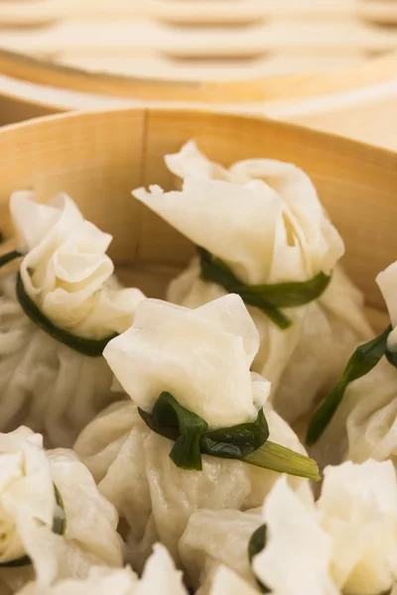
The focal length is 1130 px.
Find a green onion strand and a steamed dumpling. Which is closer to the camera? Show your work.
Green onion strand: at (221, 439), depth ≈ 20.5 cm
Steamed dumpling: at (268, 252), depth ≈ 24.2 cm
Compare the depths: 20.5 < 24.2
Answer: green onion strand
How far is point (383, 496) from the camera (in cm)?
18.8
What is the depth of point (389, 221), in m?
0.263
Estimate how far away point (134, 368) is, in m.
0.202
